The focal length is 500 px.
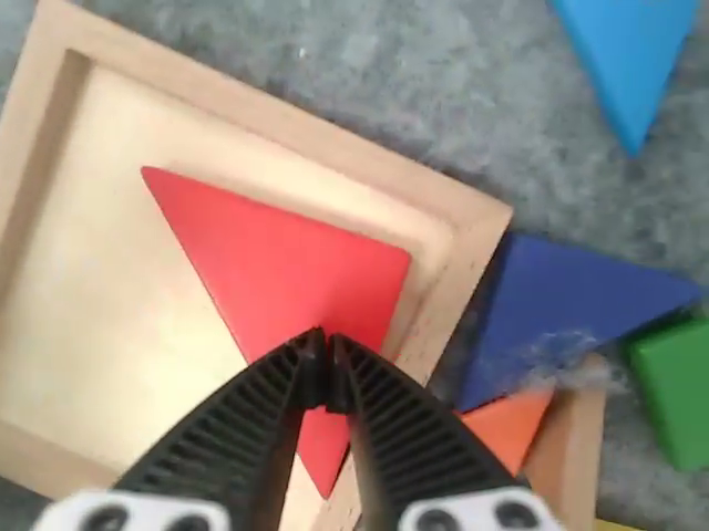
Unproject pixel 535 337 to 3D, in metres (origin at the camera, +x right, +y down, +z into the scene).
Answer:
(0.041, 0.017, 0.120)

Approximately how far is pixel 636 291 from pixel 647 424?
0.039 meters

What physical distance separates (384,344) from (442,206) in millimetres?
39

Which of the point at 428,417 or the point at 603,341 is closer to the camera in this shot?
the point at 428,417

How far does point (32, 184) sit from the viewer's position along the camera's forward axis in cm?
13.3

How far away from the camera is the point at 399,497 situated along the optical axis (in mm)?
77

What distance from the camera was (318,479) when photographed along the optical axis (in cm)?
13.3

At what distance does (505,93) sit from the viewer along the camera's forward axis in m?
0.123

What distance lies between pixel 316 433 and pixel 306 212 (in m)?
0.058

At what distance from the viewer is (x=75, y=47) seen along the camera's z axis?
0.413 ft

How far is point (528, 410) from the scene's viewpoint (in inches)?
4.84

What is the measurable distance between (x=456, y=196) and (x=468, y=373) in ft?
0.147

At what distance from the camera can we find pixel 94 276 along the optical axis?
138 millimetres

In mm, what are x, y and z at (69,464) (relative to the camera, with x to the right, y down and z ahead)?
(-84, 56, 142)

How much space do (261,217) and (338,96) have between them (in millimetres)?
36

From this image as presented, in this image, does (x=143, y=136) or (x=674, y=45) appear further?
(x=143, y=136)

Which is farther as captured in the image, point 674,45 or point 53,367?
point 53,367

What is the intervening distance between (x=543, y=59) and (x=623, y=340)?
0.073 meters

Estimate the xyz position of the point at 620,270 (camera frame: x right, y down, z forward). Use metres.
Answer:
(0.060, 0.001, 0.118)

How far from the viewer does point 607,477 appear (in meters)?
0.134

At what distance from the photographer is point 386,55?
12.4 cm

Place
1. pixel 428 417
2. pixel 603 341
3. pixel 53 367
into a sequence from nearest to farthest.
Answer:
pixel 428 417
pixel 603 341
pixel 53 367

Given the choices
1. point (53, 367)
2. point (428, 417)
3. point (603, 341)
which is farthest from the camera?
point (53, 367)
